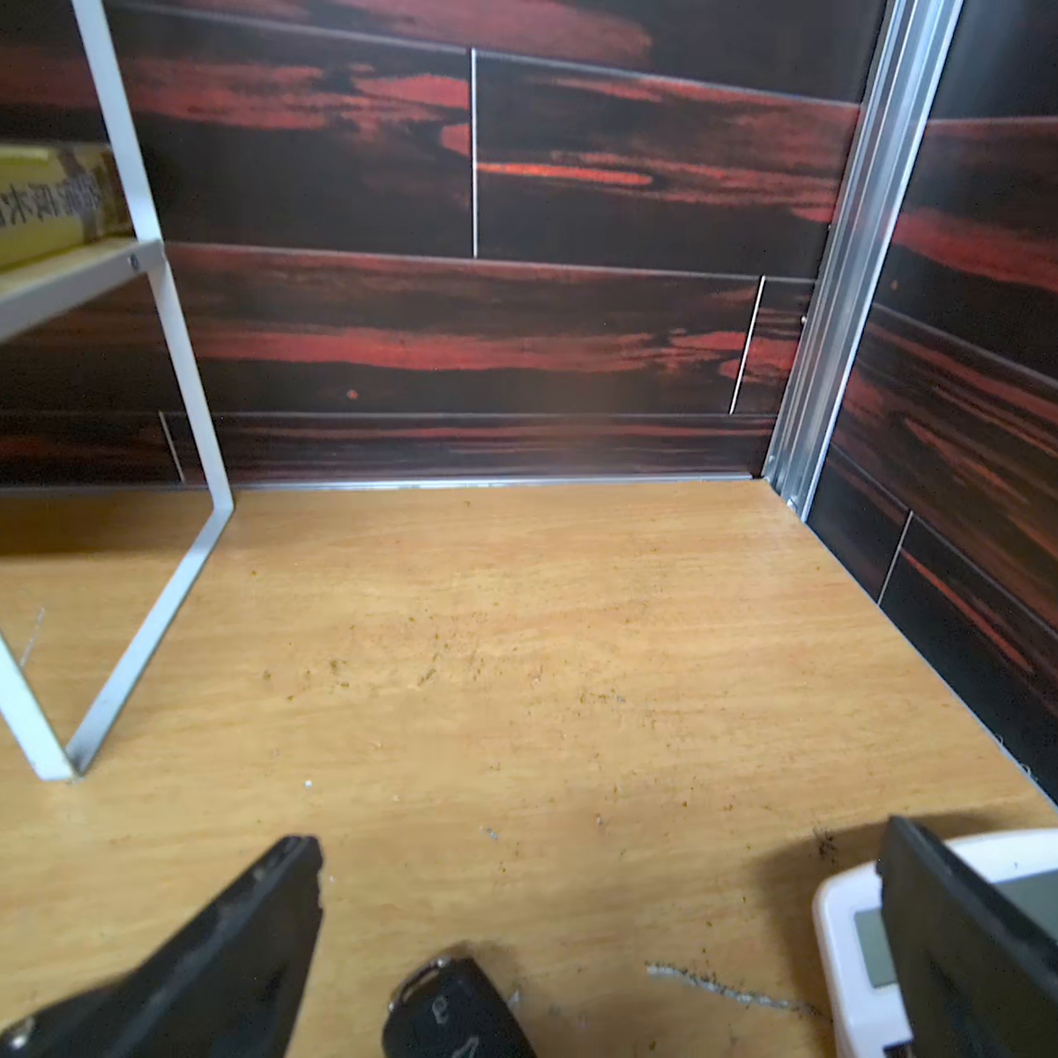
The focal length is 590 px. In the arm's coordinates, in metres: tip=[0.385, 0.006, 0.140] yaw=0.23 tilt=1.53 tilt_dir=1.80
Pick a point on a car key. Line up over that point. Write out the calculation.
Car key: at (450, 1019)
Where the gripper would land: below the image
Gap right in the image ≈ -0.032 m
Gap up in the image ≈ 0.026 m
Image right, in the arm's axes = (cos(yaw), sin(yaw)) = (cos(0.23), sin(0.23)) = (0.974, 0.228)
Image up, in the arm's axes = (-sin(yaw), cos(yaw)) = (-0.228, 0.974)
Move = gap right * image right + gap up * image up = -0.032 * (0.974, 0.228) + 0.026 * (-0.228, 0.974) = (-0.037, 0.018) m
Goal = tip + move = (0.385, 0.006) + (-0.037, 0.018) = (0.348, 0.024) m
Length of the move = sqrt((-0.037)^2 + 0.018^2) = 0.041 m
Lined up already (within 0.02 m)? 0.041 >= 0.02, so no
